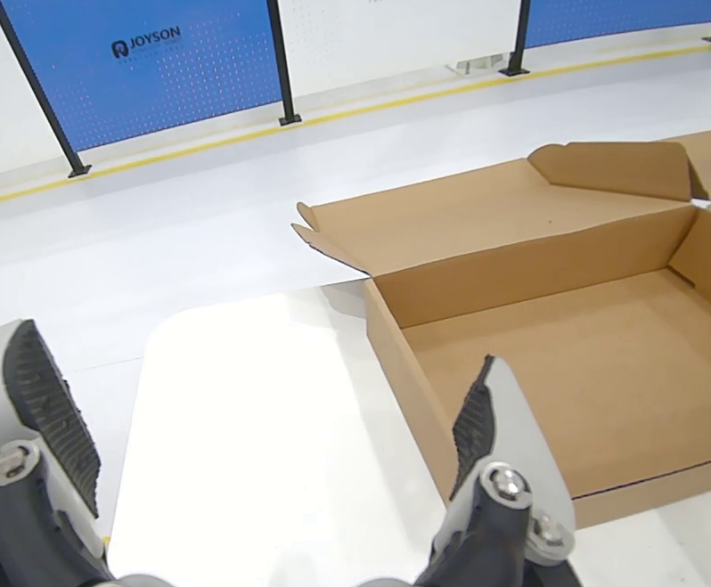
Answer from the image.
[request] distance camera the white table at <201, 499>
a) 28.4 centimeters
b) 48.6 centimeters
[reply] a) 28.4 centimeters
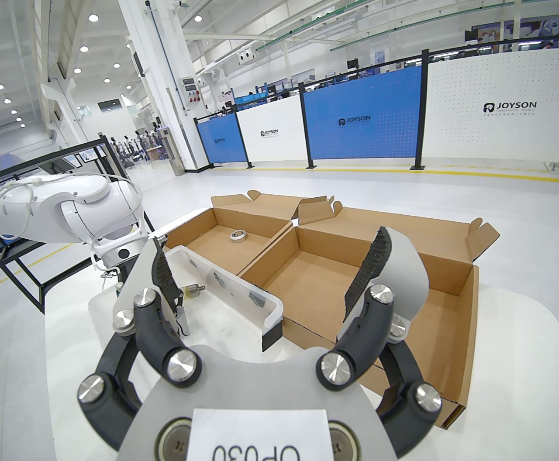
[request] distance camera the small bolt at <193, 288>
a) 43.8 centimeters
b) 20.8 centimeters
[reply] a) 43.8 centimeters
